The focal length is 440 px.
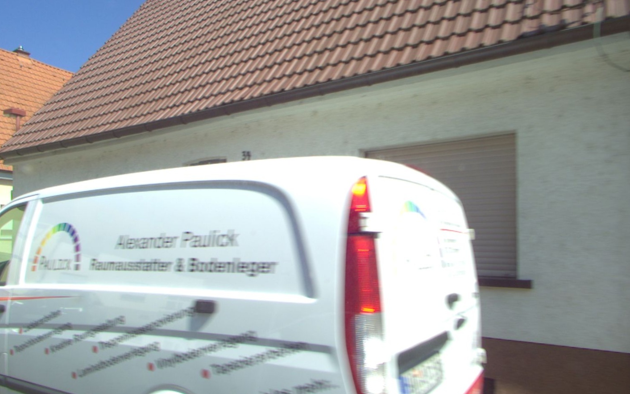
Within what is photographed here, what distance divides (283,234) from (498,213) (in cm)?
318

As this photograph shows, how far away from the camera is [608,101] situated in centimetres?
377

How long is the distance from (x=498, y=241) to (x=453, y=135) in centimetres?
106

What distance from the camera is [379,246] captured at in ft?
5.16

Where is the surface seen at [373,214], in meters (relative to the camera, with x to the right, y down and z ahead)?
(0.22, 0.07, 1.66)

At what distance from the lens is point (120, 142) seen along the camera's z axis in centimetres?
687

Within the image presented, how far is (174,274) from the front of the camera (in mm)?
2065

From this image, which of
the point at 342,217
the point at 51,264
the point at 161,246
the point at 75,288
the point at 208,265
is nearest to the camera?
the point at 342,217

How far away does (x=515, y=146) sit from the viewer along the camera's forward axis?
4233 mm

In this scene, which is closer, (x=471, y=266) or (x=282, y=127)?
(x=471, y=266)

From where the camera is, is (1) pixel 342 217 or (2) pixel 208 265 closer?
(1) pixel 342 217

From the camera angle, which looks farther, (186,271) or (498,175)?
(498,175)

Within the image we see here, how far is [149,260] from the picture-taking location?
213 cm

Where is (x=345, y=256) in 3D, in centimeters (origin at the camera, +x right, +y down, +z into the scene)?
(13, 24, 185)

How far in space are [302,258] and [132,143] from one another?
19.5 ft

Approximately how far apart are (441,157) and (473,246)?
6.18ft

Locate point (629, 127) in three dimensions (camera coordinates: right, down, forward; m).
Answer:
(2.52, -0.53, 3.68)

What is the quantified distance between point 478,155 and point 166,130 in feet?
13.9

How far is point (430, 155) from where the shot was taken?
4612 millimetres

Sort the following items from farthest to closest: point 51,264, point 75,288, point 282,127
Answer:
point 282,127 → point 51,264 → point 75,288

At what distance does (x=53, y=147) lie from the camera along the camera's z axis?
757cm

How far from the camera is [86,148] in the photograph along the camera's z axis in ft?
24.3

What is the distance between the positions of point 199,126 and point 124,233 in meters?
3.79
